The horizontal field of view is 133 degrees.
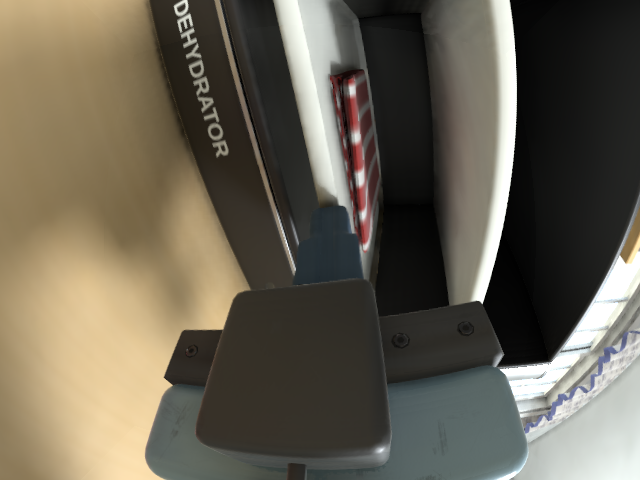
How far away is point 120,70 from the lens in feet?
0.304

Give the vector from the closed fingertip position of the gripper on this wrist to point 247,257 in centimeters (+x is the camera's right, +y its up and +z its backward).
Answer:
(-5.9, -2.0, -3.3)

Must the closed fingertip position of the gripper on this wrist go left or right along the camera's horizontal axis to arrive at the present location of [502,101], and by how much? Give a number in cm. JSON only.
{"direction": "right", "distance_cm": 8.3}

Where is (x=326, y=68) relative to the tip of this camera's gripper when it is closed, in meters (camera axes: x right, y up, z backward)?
(-0.003, 0.111, -0.007)

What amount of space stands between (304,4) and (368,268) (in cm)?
28.3

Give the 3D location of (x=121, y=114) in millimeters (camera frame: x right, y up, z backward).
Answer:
(-97, 61, -100)

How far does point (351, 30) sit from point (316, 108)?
0.268 meters

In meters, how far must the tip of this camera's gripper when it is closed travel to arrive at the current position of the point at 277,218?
0.033

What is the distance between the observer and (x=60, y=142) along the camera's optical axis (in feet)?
0.234

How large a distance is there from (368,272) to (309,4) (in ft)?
0.938

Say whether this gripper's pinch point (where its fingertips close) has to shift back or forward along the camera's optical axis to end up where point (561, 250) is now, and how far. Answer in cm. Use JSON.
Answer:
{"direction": "forward", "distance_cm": 3.1}

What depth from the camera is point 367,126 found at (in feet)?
0.940

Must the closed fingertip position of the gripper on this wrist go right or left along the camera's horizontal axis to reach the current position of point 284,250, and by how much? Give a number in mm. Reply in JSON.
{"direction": "left", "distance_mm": 30}

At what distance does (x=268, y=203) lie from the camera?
15.9 centimetres

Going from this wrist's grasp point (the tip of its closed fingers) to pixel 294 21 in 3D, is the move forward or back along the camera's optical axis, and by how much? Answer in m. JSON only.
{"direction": "back", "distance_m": 0.063}

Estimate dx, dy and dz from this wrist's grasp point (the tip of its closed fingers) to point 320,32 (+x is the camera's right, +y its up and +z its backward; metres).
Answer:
(-0.007, 0.136, 0.006)

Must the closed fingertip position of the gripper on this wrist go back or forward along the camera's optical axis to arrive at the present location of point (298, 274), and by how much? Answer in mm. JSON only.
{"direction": "back", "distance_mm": 50}

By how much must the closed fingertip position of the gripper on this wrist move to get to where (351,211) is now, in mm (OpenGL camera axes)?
(20, 17, -74)

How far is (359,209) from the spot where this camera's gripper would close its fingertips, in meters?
0.070

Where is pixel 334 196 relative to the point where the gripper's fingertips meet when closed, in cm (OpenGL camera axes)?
(0.1, 1.6, 1.1)
